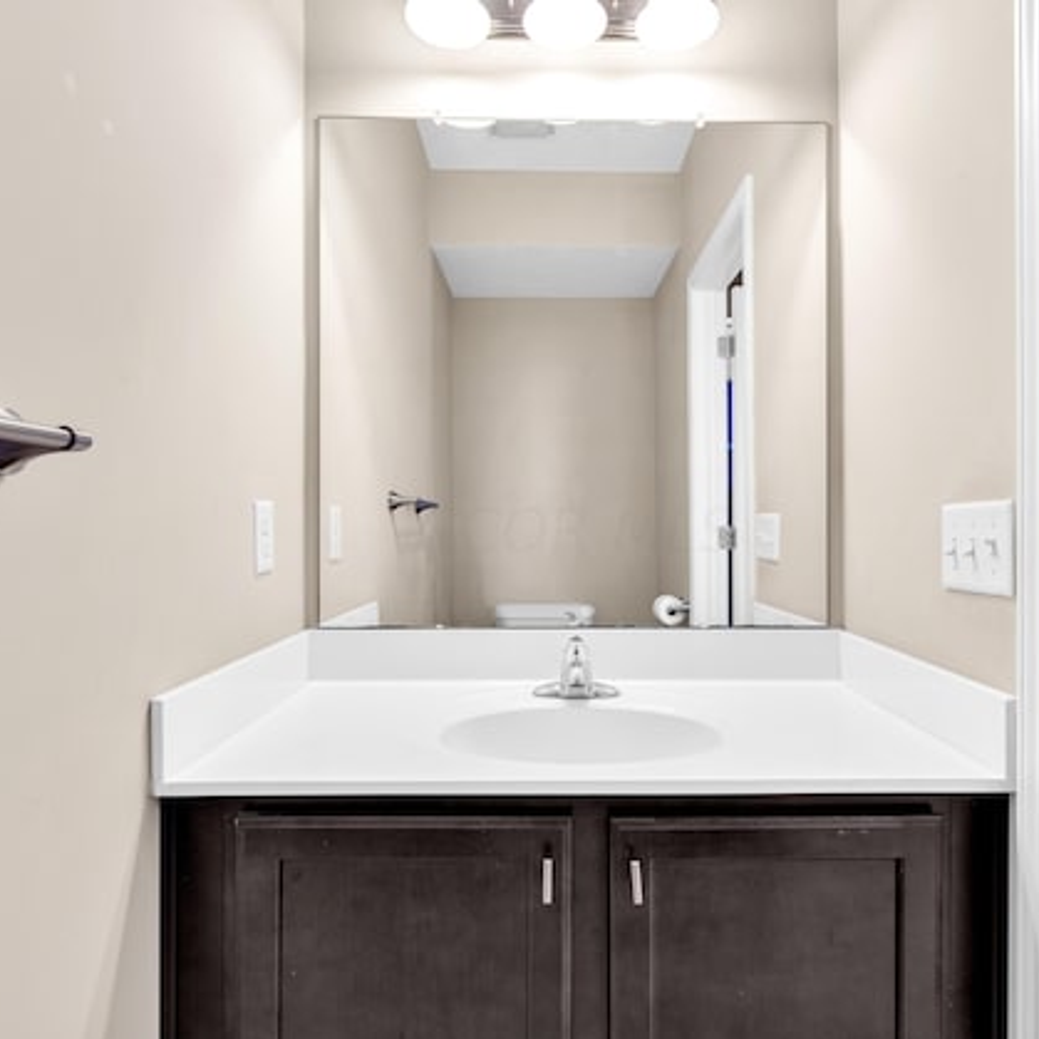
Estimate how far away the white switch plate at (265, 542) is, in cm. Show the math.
Edge pixels: (264, 499), (264, 575)
True size ~ 12.1 cm
Size in the image = 575 - 499 = 76 px
Focal length ~ 940 px
Distance = focal length * true size / size in the image = 940 * 12.1 / 76 = 149.7 cm
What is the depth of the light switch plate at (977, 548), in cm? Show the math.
Edge pixels: (981, 500), (981, 595)
True size ~ 11.9 cm
Size in the image = 595 - 500 = 95 px
Distance = focal length * true size / size in the image = 940 * 11.9 / 95 = 117.7 cm
